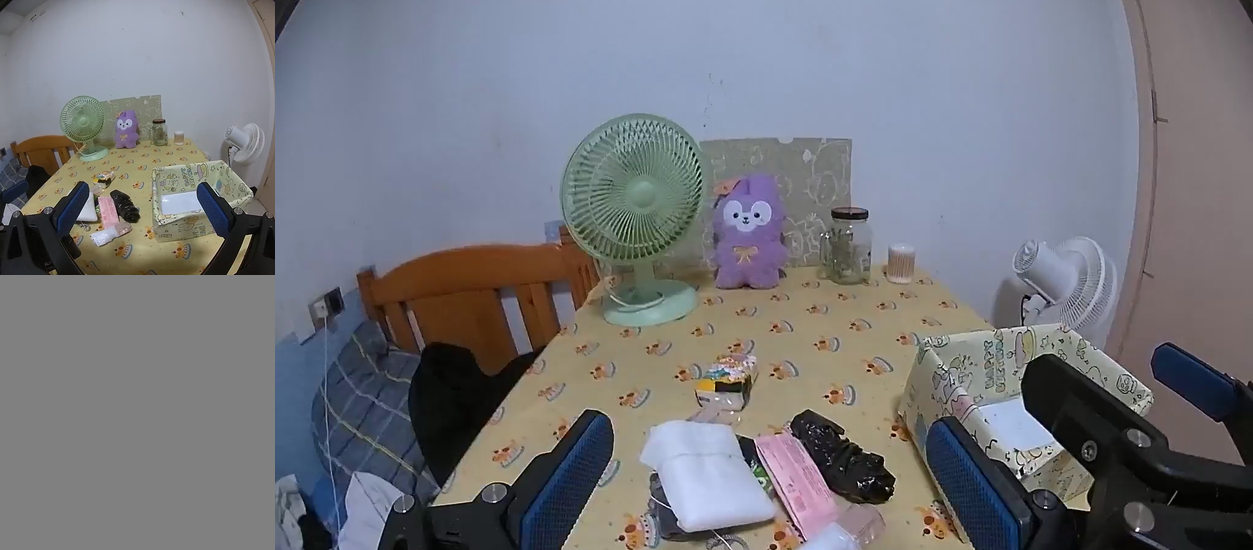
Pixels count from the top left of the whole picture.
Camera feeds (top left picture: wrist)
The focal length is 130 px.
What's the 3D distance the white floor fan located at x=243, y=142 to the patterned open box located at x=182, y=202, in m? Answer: That's roughly 0.611 metres.
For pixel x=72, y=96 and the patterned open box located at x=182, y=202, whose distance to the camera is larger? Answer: It would be pixel x=72, y=96.
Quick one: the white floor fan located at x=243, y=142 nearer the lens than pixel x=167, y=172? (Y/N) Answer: N
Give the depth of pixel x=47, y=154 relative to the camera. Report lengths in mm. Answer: About 882 millimetres from the camera.
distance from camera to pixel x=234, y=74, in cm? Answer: Roughly 64.3 centimetres from the viewpoint.
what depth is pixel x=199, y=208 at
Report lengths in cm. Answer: I'd estimate 25.5 centimetres.
